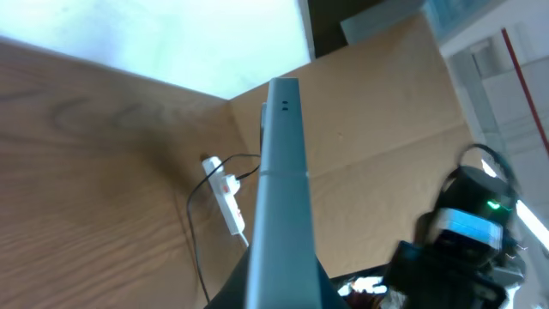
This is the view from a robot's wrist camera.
Does the spot at <421, 128> lie farther from the camera than the spot at <277, 194>?
a. Yes b. No
a
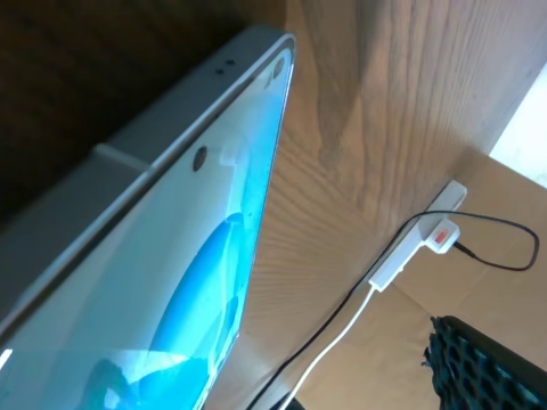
Does the spot at <484, 338> lie farther from the camera than the spot at <360, 242>?
a. Yes b. No
b
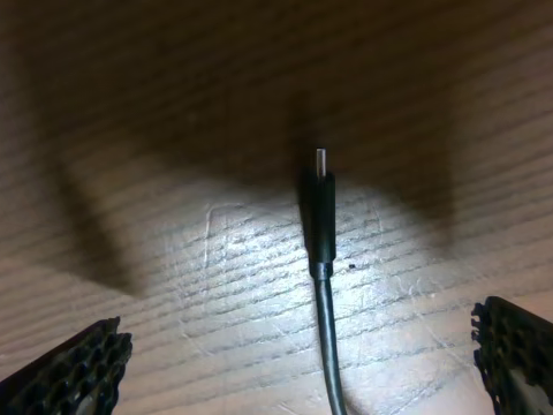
Does the spot at <297, 385> lie farther from the camera than the spot at <325, 263>?
a. No b. Yes
b
